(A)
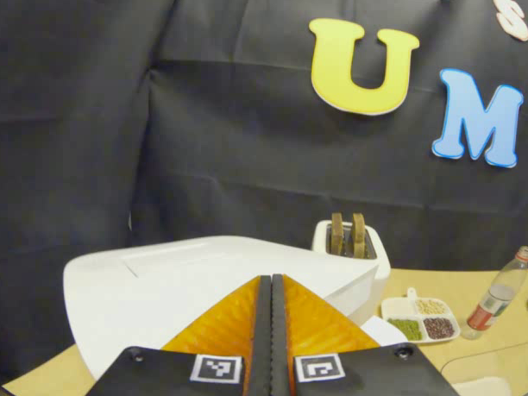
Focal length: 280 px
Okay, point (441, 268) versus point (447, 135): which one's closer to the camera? point (447, 135)
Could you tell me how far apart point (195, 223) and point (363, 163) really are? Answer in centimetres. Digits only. 56.5
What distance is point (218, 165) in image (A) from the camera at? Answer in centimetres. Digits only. 82.6
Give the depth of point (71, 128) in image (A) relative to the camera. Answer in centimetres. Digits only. 60.2
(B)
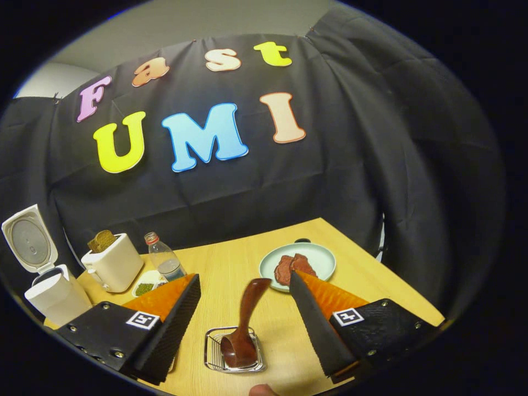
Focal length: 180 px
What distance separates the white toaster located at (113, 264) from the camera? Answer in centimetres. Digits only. 35.4
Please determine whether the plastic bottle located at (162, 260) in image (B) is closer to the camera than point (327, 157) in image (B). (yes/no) Yes
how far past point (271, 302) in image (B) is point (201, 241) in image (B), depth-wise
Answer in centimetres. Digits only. 42.5
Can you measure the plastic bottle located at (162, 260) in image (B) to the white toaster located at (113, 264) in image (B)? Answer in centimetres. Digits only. 25.1
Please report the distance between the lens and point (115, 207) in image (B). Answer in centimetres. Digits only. 65.2
